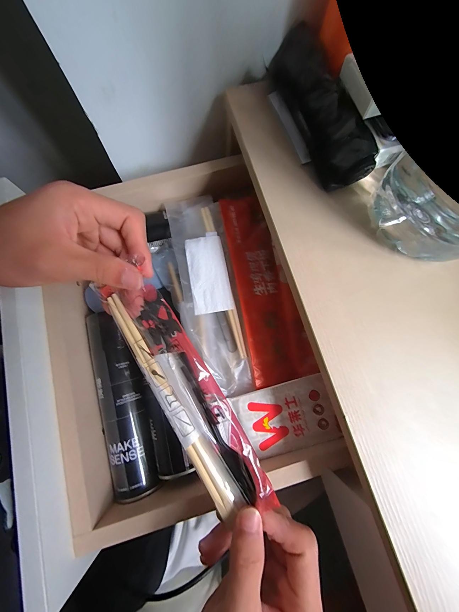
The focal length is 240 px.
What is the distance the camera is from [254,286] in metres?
0.283

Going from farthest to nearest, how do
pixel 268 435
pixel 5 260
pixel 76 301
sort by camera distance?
1. pixel 76 301
2. pixel 268 435
3. pixel 5 260

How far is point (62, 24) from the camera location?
0.196 metres

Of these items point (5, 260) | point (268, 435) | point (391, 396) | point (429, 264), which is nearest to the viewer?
point (5, 260)

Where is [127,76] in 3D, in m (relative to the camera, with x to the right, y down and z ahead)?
(-0.102, -0.230, 0.243)

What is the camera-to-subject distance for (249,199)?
313mm

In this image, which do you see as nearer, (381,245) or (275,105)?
(381,245)

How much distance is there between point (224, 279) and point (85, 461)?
0.741ft

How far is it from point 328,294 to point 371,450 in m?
0.122

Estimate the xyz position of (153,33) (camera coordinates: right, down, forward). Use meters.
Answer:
(-0.069, -0.248, 0.221)

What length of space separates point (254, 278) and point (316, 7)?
0.245 meters

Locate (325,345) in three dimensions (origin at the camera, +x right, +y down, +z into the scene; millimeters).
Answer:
(78, 32, 197)

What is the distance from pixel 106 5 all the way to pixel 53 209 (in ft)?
0.621

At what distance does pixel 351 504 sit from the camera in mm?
296

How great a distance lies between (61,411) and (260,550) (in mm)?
201

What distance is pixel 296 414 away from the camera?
24.8 cm

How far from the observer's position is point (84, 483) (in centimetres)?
22.2

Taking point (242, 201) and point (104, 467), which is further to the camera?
point (242, 201)

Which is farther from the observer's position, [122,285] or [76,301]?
[76,301]

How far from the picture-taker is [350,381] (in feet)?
0.626

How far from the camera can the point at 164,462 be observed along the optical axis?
0.243 m

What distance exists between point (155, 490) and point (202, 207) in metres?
0.323

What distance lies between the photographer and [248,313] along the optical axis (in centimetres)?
27.3
